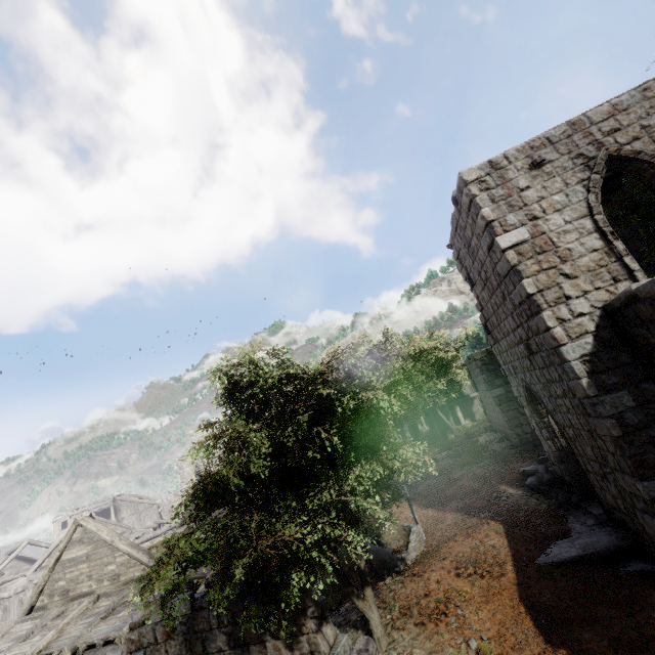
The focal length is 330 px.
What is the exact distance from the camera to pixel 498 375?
17109mm

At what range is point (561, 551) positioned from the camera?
8.41 meters

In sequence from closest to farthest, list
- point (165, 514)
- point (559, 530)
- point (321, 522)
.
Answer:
point (321, 522) < point (559, 530) < point (165, 514)

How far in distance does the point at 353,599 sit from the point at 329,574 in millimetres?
5500

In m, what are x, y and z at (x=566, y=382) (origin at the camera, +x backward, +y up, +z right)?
(-7.79, -1.30, 5.69)

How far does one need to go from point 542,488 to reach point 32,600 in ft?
71.1

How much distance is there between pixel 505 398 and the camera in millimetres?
16812

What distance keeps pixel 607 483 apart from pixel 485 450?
32.2 feet

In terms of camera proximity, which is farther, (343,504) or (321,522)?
(343,504)

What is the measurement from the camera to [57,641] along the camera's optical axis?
449 inches

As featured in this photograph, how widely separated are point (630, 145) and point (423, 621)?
12302 mm

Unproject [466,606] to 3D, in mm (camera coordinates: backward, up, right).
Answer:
(-7836, -6673, 3318)

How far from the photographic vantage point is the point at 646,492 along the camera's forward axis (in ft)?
20.8

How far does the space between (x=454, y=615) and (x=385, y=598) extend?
184 centimetres

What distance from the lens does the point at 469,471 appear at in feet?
52.0

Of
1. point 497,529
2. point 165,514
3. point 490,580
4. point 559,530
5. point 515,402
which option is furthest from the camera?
point 165,514

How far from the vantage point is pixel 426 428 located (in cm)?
4912

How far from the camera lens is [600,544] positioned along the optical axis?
26.4 ft

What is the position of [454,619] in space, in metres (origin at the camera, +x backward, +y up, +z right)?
(-7.59, -6.78, 2.95)

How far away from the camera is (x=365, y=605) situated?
7734mm

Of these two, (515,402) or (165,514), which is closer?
(515,402)

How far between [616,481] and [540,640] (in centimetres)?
371

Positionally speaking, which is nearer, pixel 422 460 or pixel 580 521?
pixel 422 460
